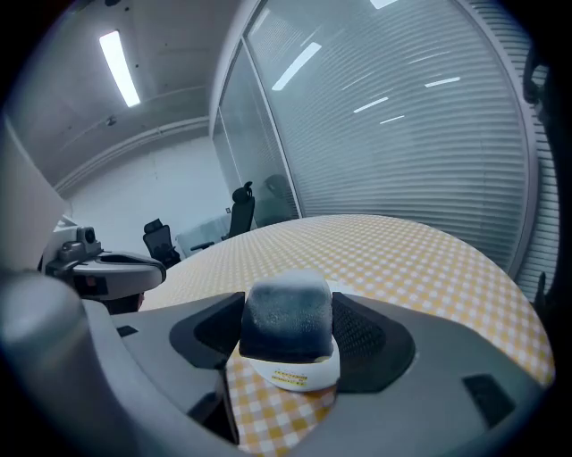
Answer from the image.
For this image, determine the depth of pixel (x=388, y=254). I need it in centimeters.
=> 22.0 centimeters.
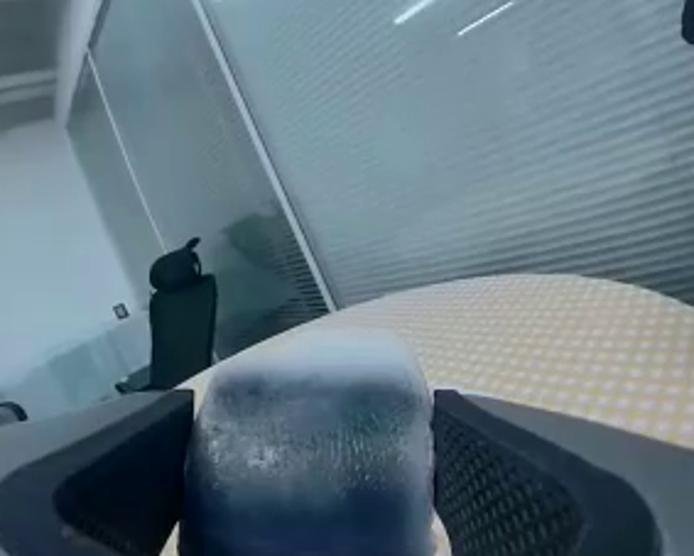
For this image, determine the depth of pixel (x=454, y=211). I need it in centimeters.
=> 78.7 centimeters.
